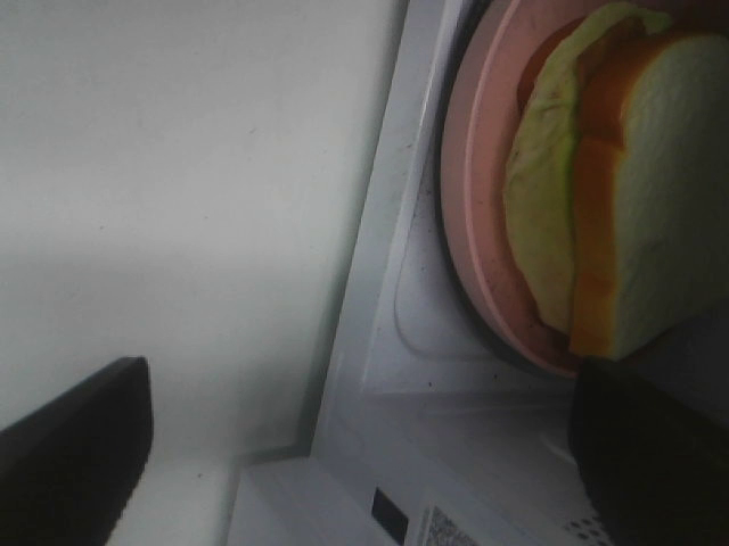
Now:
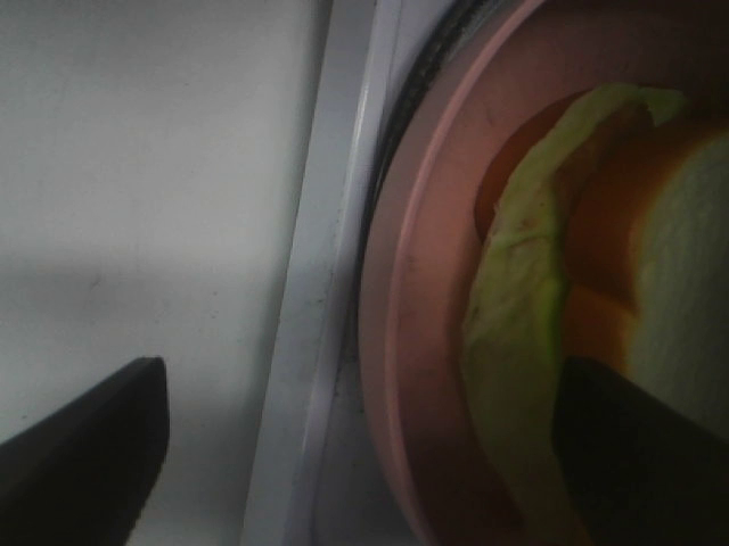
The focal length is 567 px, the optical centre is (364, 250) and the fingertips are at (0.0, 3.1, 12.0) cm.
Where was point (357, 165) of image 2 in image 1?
[441, 49]
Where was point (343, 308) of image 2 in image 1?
[424, 155]
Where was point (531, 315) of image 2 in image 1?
[553, 161]
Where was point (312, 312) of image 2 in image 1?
[402, 155]
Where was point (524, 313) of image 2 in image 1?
[548, 158]
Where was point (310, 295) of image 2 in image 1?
[400, 143]
